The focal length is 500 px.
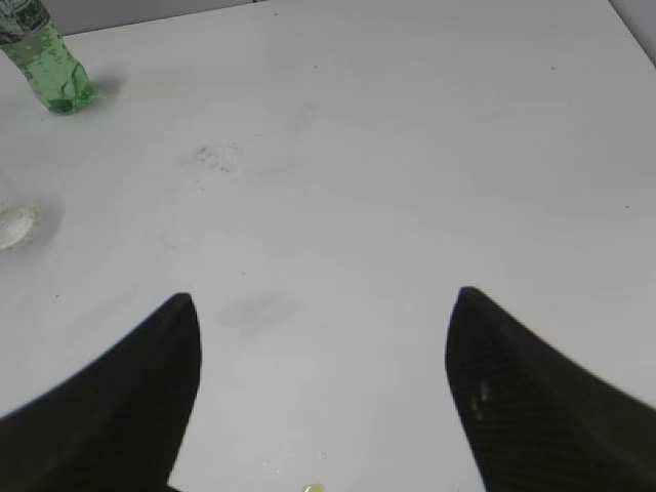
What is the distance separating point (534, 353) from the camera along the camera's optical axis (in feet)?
0.30

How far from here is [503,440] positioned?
9.4 cm

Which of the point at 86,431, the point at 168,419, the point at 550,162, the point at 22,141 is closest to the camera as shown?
the point at 86,431

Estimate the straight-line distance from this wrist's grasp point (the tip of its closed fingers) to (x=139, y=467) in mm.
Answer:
51

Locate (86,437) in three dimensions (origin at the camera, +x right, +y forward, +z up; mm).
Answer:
(-31, 64, -27)

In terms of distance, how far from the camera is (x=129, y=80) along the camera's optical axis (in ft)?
1.94

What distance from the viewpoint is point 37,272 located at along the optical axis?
1.434 feet

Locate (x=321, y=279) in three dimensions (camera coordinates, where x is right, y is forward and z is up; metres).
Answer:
(-0.007, 0.386, -0.040)

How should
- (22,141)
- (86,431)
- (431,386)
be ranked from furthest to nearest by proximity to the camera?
(22,141)
(431,386)
(86,431)

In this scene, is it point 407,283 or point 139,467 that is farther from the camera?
point 407,283

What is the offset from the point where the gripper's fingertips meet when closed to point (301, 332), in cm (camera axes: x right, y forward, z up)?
(-1.9, 24.1, -5.0)

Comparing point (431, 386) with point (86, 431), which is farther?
point (431, 386)

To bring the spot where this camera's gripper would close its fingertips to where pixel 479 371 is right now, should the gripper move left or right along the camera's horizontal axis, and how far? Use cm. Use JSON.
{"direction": "right", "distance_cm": 3.2}

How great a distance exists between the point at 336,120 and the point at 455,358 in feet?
1.31

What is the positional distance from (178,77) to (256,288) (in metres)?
0.31

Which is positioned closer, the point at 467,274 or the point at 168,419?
the point at 168,419

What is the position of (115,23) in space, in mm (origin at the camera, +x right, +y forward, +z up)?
(-286, 675, 272)

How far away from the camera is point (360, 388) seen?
1.087 ft

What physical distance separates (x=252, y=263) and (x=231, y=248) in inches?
1.03

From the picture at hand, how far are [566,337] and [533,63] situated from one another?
28.7 cm

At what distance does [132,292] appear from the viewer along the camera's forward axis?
16.03 inches

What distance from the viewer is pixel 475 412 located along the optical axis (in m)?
0.11

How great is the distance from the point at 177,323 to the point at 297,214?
329mm

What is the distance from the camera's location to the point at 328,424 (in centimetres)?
32.2

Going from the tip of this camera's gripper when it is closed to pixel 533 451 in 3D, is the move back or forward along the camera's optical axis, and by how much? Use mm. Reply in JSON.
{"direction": "back", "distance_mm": 39}

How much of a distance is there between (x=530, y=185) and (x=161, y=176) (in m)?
0.33

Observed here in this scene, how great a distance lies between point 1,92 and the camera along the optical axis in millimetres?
623
